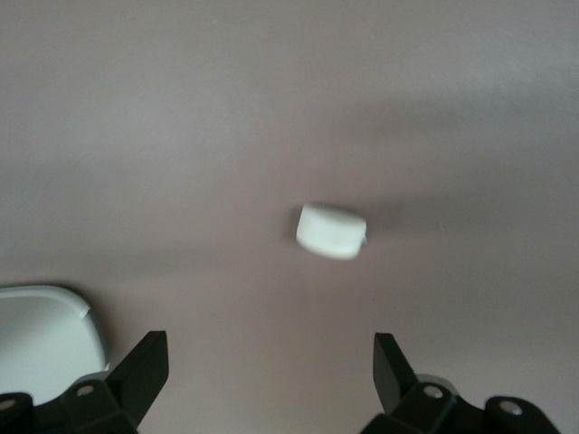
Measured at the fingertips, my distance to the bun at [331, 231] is 0.168 m.
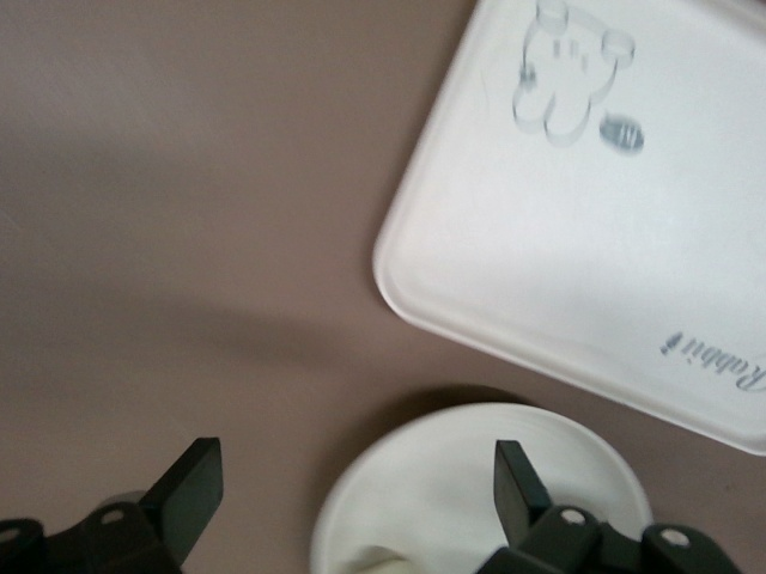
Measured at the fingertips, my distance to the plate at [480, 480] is 0.151 m.
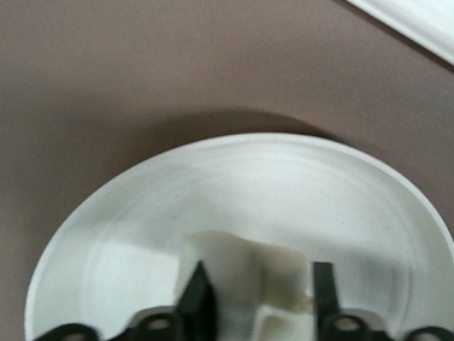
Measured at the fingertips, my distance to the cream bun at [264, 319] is 0.027 m.
